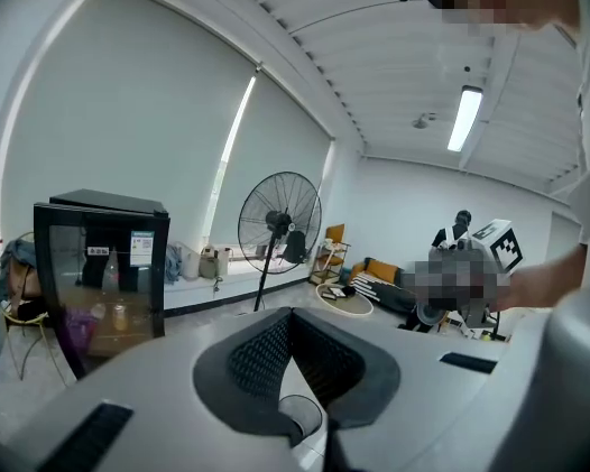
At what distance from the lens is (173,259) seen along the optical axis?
46.73 inches

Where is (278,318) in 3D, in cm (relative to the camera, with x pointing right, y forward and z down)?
(-1.0, 9.7, 5.0)

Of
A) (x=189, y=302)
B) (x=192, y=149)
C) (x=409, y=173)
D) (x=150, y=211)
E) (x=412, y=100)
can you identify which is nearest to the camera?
(x=150, y=211)

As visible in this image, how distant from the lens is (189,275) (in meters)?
1.252

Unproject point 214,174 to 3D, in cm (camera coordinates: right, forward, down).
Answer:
(-73.0, 139.7, -55.6)

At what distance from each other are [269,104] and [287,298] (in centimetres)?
237.2

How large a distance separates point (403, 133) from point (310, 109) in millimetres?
1639

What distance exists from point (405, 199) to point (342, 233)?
1.383 metres

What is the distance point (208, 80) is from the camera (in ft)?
3.257

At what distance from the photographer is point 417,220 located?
8.865ft

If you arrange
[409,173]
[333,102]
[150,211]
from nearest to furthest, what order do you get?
[150,211] < [333,102] < [409,173]

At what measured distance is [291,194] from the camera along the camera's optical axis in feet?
4.041

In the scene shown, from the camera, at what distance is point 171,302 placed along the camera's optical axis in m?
1.188

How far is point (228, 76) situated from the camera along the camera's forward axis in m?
1.100

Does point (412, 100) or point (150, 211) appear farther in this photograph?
point (412, 100)

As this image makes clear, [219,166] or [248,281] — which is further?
[248,281]

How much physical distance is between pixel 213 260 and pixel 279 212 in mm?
748

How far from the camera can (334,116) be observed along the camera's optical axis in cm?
208.9

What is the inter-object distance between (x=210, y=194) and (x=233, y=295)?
106.8cm

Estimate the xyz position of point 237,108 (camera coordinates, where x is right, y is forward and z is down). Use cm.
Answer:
(-54.4, 130.2, -119.7)

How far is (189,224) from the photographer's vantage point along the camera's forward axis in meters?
1.374

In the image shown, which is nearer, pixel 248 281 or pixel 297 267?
pixel 248 281

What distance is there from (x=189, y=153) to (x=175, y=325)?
143.4 centimetres
